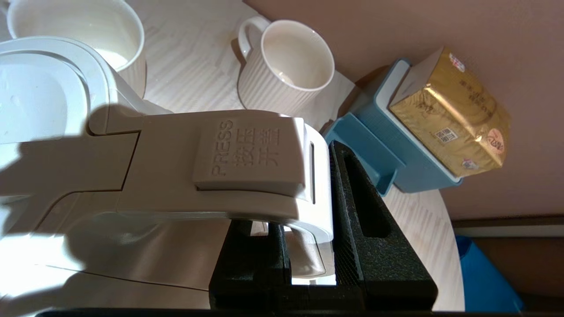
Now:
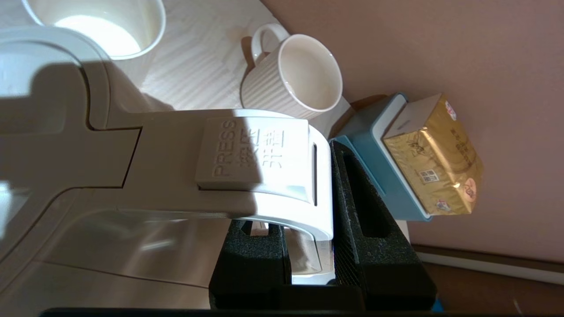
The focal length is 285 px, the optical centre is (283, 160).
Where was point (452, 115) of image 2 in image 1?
[460, 67]
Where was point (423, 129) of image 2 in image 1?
[426, 86]
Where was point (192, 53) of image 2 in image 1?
[186, 64]
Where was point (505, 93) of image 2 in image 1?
[513, 29]
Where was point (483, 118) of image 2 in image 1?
[496, 63]
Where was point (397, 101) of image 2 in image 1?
[399, 67]
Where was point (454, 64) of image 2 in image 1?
[448, 13]
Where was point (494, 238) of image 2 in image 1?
[549, 196]
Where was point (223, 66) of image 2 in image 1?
[217, 70]
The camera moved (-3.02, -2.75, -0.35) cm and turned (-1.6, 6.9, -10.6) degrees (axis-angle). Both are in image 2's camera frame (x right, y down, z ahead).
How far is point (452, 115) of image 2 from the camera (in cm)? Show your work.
In image 1: (460, 67)
Lens distortion: small
With the camera's turn undone = (460, 67) rotated by (1.6, -6.9, 10.6) degrees = (430, 94)
Shift in x = 430 − 452 = -22 px
Pixels from centre = 430 − 283 = 147 px
Depth = (focal length × move right − pixels from centre × move ahead) / shift = (285 × (-3.02) − 147 × (-0.35)) / (-22) = (-860.7 − (-51.45)) / (-22) = -809.25 / (-22) = 36.8 cm
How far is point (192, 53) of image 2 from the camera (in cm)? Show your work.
In image 1: (186, 64)
Lens distortion: small
With the camera's turn undone = (186, 64) rotated by (1.6, -6.9, 10.6) degrees = (166, 30)
Shift in x = 166 − 192 = -26 px
Pixels from centre = 166 − 283 = -117 px
Depth = (focal length × move right − pixels from centre × move ahead) / shift = (285 × (-3.02) − (-117) × (-0.35)) / (-26) = (-860.7 − 40.95) / (-26) = -901.65 / (-26) = 34.7 cm
